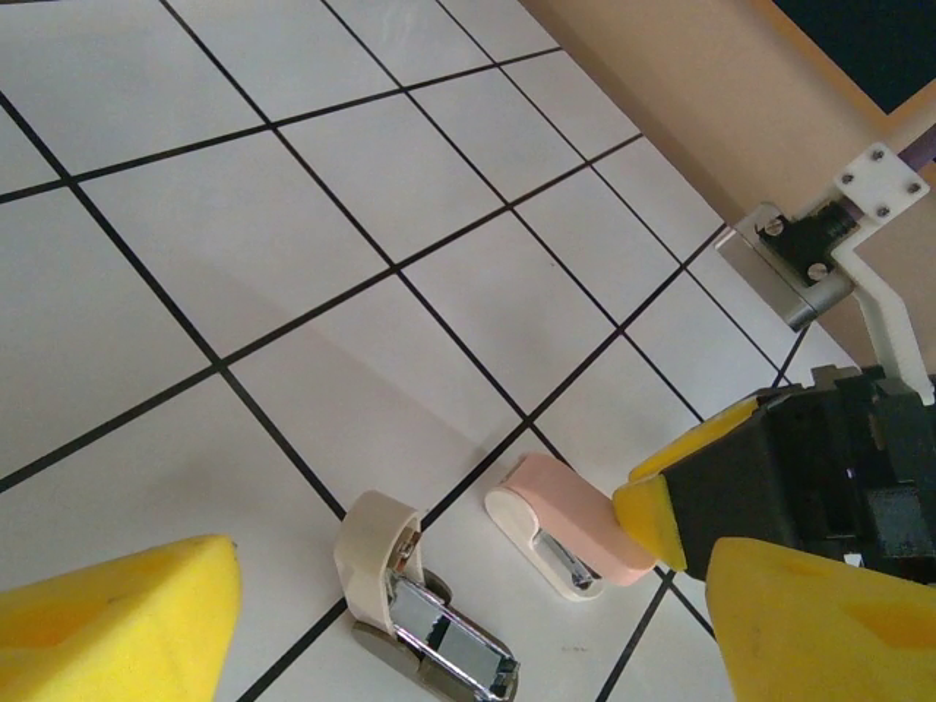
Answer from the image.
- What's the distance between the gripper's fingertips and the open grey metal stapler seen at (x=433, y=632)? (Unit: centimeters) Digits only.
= 12.0
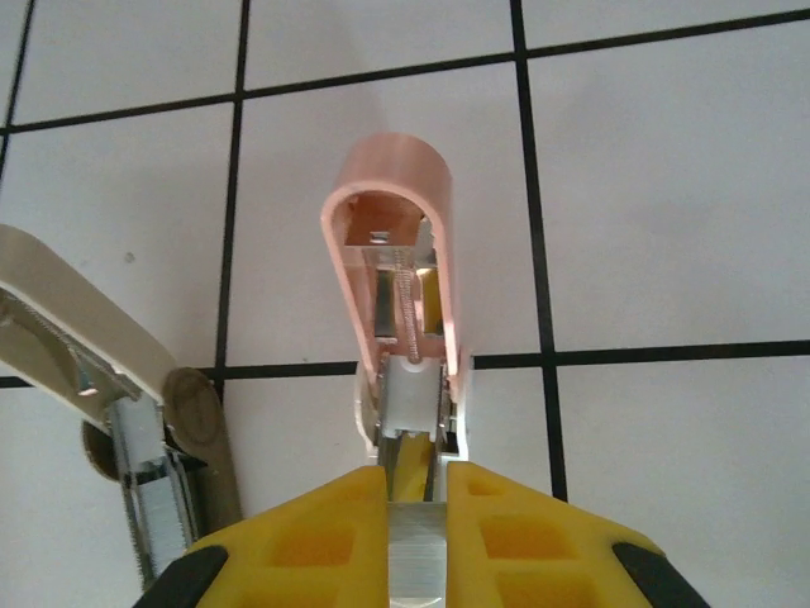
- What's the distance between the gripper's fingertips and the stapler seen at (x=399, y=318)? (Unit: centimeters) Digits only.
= 3.7
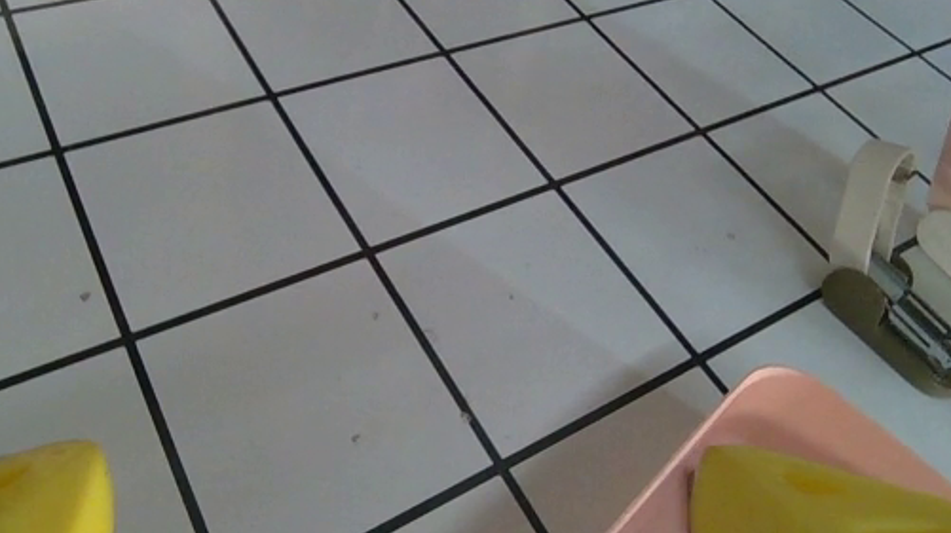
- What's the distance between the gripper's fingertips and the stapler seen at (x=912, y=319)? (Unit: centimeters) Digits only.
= 30.3
